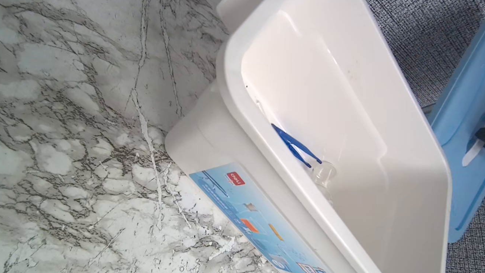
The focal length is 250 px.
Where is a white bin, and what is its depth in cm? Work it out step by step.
Location: (309, 75)
Edges: (225, 213), (421, 112)
Apparent size = √((421 - 225)² + (213 - 112)²) = 220 px
Physical size ≈ 28.0 cm
Depth = focal length · physical size / apparent size = 250 · 28.0 / 220 = 31.8 cm
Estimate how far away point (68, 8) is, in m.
0.27
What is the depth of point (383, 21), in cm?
50.0
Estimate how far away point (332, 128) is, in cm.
38.9
